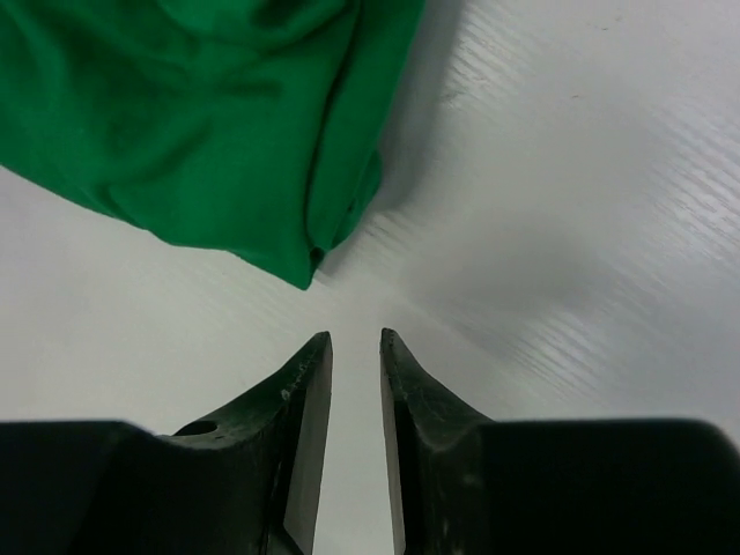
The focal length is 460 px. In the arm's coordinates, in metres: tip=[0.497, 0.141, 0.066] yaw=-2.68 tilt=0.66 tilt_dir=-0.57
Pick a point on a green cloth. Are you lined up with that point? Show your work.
Green cloth: at (214, 124)
Going straight down, the gripper lands at: (392, 303)
Offset right in the image ≈ -0.041 m
Offset up in the image ≈ 0.067 m
Image right, in the arm's axes = (cos(yaw), sin(yaw)) = (cos(-2.68), sin(-2.68)) = (-0.895, -0.445)
Image up, in the arm's axes = (-sin(yaw), cos(yaw)) = (0.445, -0.895)
Move = offset right × image right + offset up × image up = -0.041 × (-0.895, -0.445) + 0.067 × (0.445, -0.895) = (0.067, -0.042) m
Goal = tip + move = (0.497, 0.141) + (0.067, -0.042) = (0.564, 0.099) m
Length of the move = √(0.067² + (-0.042)²) = 0.079 m
Lined up (within 0.02 m)? 0.079 ≥ 0.02, so no
